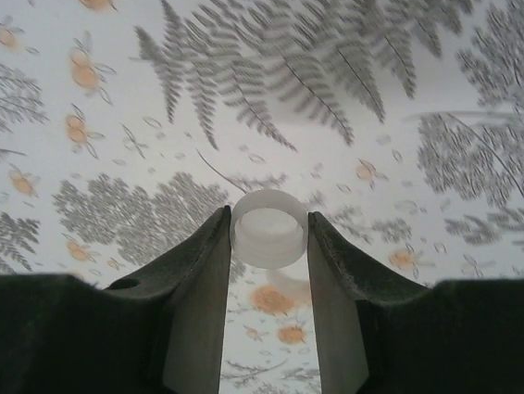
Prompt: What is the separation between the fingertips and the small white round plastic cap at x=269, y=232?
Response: Around 9 millimetres.

